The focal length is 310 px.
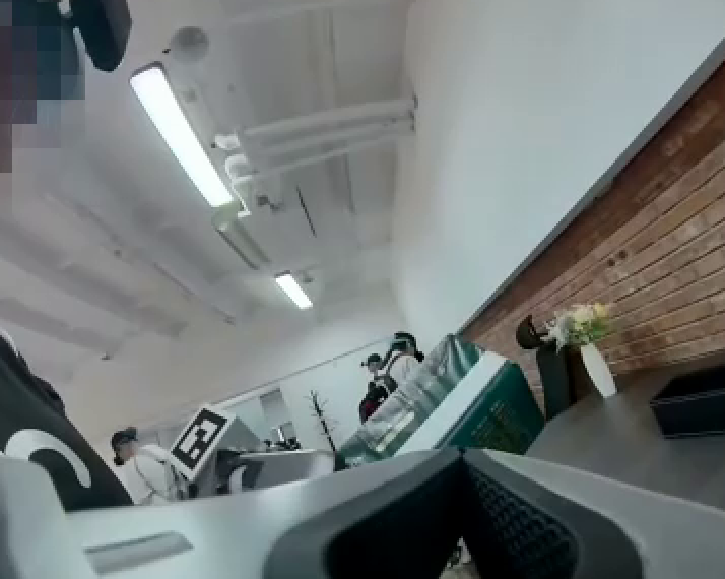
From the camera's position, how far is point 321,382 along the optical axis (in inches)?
204.22

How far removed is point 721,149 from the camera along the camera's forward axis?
384mm

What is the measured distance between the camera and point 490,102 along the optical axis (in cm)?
115.7

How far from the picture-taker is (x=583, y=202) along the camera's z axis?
2.806 feet

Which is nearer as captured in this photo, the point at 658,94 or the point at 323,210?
the point at 658,94

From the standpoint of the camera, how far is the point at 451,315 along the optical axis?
106.59 inches

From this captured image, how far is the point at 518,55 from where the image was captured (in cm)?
88.3

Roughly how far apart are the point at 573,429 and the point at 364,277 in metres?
4.58

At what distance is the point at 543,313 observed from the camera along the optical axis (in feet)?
4.82

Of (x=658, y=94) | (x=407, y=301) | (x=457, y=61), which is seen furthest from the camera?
(x=407, y=301)

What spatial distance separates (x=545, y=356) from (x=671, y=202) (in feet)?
3.37

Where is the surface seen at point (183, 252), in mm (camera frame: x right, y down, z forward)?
(-2189, -443, 3772)

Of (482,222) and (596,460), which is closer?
(596,460)

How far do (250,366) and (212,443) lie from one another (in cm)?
557.1

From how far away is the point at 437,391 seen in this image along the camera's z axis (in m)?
0.18

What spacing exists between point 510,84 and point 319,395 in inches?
198.61

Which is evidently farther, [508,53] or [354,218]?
[354,218]

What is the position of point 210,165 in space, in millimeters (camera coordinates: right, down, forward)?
(-1072, -829, 2088)

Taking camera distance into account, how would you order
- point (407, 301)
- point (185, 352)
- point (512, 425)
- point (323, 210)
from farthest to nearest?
point (185, 352), point (407, 301), point (323, 210), point (512, 425)

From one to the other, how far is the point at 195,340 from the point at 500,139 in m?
5.80

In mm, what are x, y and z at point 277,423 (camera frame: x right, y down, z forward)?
(-1525, 2218, 5140)

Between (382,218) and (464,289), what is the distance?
186.5cm

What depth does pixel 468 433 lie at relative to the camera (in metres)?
0.15
